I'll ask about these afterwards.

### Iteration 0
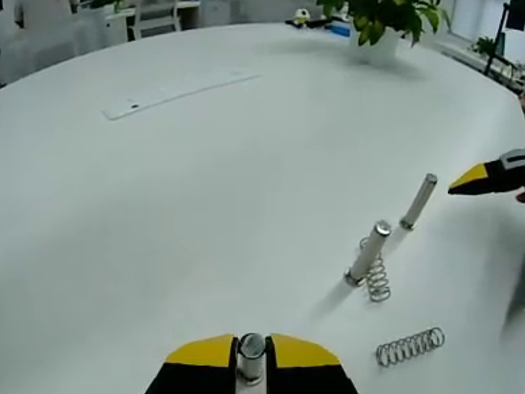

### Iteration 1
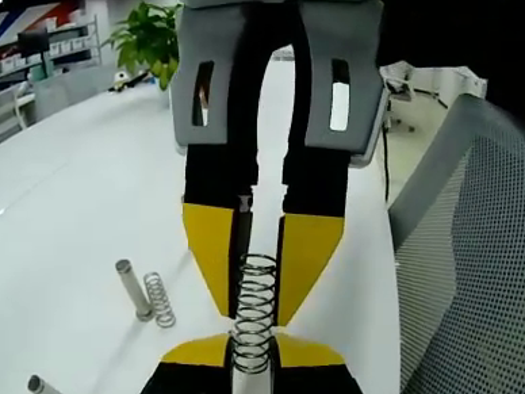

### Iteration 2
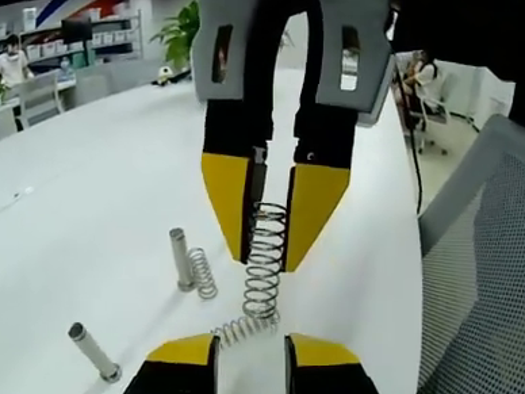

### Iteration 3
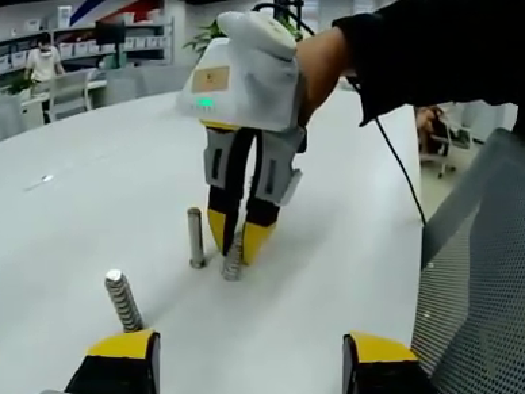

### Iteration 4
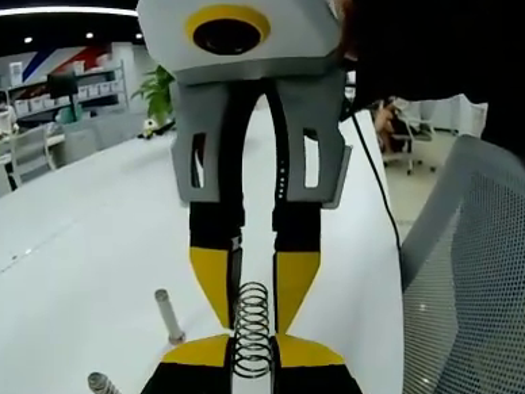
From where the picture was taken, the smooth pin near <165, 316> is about 22 cm away.
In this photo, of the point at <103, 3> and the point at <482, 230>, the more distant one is the point at <103, 3>.
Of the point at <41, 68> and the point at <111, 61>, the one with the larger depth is the point at <111, 61>.
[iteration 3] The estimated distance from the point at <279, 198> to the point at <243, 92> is 10 cm.
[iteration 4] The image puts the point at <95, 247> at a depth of 40 cm.
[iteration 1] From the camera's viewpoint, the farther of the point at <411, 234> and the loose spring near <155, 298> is the point at <411, 234>.
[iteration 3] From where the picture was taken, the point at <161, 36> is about 536 cm away.
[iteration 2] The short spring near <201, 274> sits 24 cm from the camera.
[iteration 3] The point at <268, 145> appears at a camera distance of 22 cm.
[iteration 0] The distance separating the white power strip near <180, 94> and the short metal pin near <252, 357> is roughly 43 cm.
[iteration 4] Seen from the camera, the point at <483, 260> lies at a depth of 19 cm.
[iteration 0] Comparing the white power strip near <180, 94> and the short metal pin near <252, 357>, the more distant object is the white power strip.
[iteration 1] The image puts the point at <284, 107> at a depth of 70 cm.
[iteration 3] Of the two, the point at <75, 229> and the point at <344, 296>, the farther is the point at <75, 229>.
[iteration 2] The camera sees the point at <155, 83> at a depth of 131 cm.
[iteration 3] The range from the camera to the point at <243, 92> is 16 cm.
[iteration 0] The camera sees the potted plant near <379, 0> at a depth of 56 cm.
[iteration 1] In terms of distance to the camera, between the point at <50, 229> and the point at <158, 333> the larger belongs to the point at <50, 229>.
